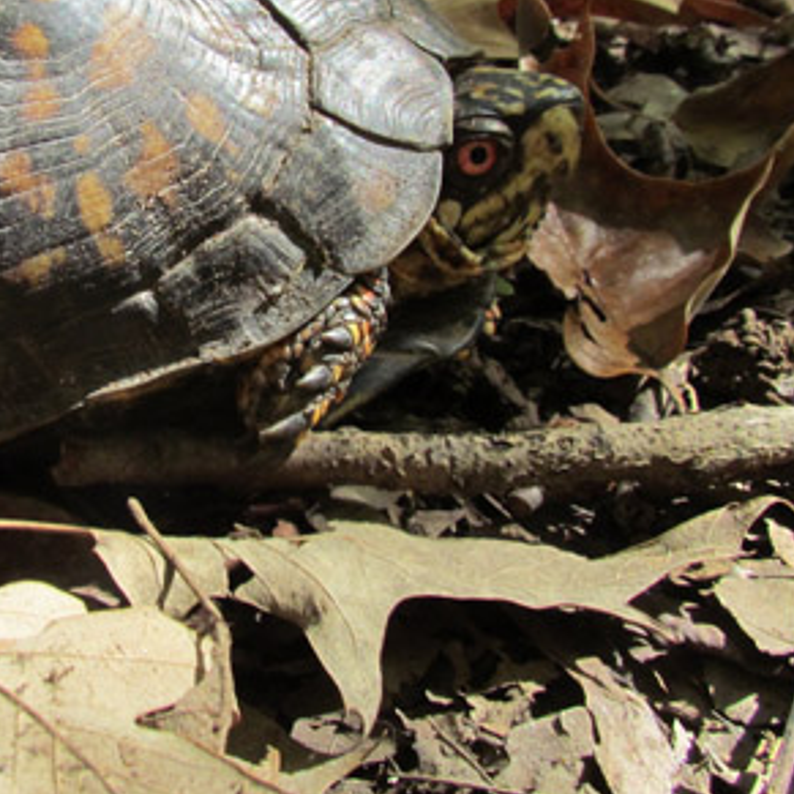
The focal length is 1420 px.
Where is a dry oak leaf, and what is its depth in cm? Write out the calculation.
Location: (407, 568)
Endpoints: (129, 596), (740, 552)
Size in the image = √((740 − 129)² + (596 − 552)²) = 613 px
Real size ≈ 7.1 cm
Depth = focal length × real size ÷ size in the image = 1420 × 7.1 ÷ 613 = 16.4 cm
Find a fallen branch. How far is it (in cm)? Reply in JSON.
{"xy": [669, 465], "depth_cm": 17.5}
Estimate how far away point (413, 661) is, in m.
0.17
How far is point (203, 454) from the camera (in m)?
0.19
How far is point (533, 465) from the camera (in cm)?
17.7
